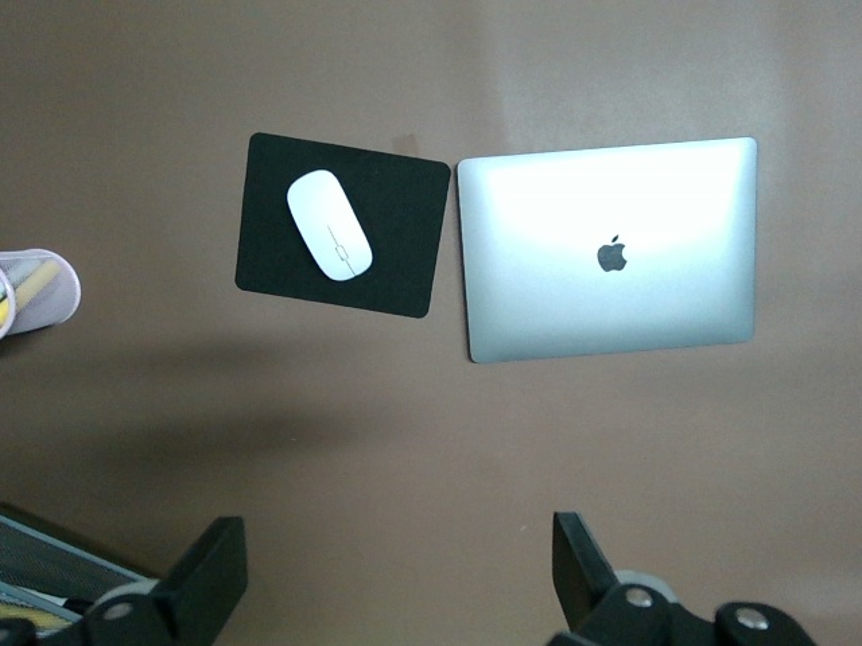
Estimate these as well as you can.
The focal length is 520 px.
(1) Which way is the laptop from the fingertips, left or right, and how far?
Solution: Right by 7.5 inches
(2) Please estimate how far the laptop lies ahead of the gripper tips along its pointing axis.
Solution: 15.2 inches
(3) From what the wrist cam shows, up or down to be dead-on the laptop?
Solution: Up
